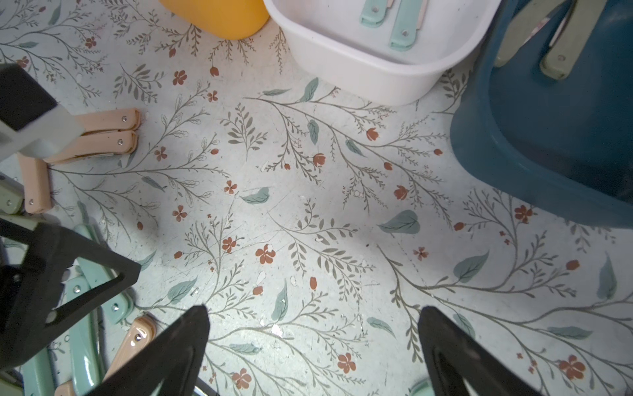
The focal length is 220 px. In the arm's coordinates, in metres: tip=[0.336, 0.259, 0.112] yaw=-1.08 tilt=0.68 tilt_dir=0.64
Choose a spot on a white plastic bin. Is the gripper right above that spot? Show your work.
White plastic bin: pixel (344, 51)
Where the gripper would land: (328, 282)
Offset right in the image ≈ 0.017 m
Offset up in the image ≈ 0.148 m
Image right, in the arm's axes = (cos(yaw), sin(yaw)) = (cos(-1.08), sin(-1.08)) = (0.471, -0.882)
Image up, in the arm's axes = (-sin(yaw), cos(yaw)) = (0.882, 0.471)
Move = offset right × image right + offset up × image up = 0.017 × (0.471, -0.882) + 0.148 × (0.882, 0.471) = (0.139, 0.055) m
New position = tip + move = (0.336, 0.259) + (0.139, 0.055) = (0.475, 0.314) m
Length of the move = √(0.139² + 0.055²) = 0.149 m
Lined up (within 0.02 m)? 0.149 ≥ 0.02, so no
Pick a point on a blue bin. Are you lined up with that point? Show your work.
Blue bin: pixel (541, 134)
Where the gripper would land: (328, 282)
Offset right in the image ≈ 0.181 m
Offset up in the image ≈ 0.116 m
Image right, in the arm's axes = (cos(yaw), sin(yaw)) = (cos(-1.08), sin(-1.08)) = (0.471, -0.882)
Image up, in the arm's axes = (-sin(yaw), cos(yaw)) = (0.882, 0.471)
Move = offset right × image right + offset up × image up = 0.181 × (0.471, -0.882) + 0.116 × (0.882, 0.471) = (0.188, -0.105) m
New position = tip + move = (0.336, 0.259) + (0.188, -0.105) = (0.524, 0.154) m
Length of the move = √(0.188² + (-0.105)²) = 0.215 m
Lined up (within 0.02 m)? 0.215 ≥ 0.02, so no
